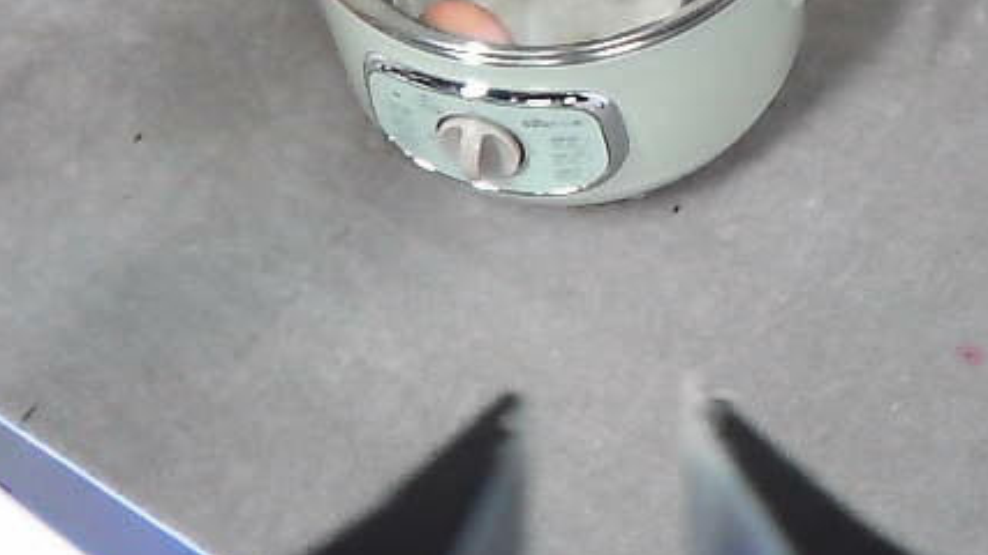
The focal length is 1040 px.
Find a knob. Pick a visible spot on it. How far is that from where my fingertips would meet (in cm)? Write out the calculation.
Where the fingertips would meet: at (621, 415), depth ≈ 13.4 cm
Knob: at (482, 149), depth ≈ 45.8 cm
Ahead = object depth − fingertip depth = 45.8 − 13.4 = 32.4 cm
Right of the fingertips ≈ -6.2 cm
Down from the fingertips ≈ -5.5 cm
Total distance = √(ahead² + right² + down²) = √(32.4² + (-6.2)² + (-5.5)²) = 33.4 cm
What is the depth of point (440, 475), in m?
0.10
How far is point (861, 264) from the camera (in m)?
0.51
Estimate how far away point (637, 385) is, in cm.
49.3
